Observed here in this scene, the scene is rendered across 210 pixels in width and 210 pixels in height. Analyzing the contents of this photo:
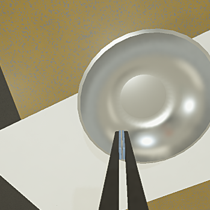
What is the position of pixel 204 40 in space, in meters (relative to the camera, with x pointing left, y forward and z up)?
(-0.121, 0.147, 0.078)

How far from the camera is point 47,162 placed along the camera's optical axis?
0.24 metres

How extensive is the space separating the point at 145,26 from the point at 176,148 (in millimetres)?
157

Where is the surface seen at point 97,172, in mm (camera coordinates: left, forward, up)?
(11, 238, -116)

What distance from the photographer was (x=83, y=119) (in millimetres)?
155

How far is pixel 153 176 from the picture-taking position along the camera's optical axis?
0.23 meters

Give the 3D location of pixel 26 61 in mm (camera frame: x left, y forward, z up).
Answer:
(94, 179, 53)

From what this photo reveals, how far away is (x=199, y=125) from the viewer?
0.503 ft

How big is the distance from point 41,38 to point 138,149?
18.2 cm

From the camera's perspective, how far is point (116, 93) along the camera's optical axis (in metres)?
0.18

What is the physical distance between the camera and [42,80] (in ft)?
0.61

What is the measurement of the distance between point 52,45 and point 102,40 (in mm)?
59

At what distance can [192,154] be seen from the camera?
0.21m

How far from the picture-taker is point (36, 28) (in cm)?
16.4

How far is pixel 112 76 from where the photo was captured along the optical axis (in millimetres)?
164

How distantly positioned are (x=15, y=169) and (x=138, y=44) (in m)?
0.27
